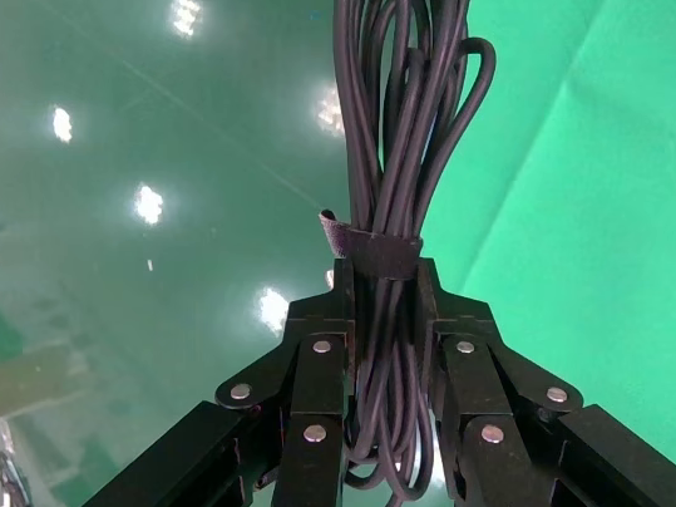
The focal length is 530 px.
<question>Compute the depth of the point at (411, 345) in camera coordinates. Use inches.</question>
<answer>6.0 inches.</answer>
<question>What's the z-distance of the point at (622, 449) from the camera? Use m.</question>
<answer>0.091 metres.</answer>
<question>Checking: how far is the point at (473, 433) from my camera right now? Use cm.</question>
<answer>9.2 centimetres.</answer>
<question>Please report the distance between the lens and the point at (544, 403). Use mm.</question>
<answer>102 millimetres.</answer>
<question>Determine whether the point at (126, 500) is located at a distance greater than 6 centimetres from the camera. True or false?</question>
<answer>True.</answer>
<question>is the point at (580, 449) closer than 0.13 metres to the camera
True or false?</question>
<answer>True.</answer>
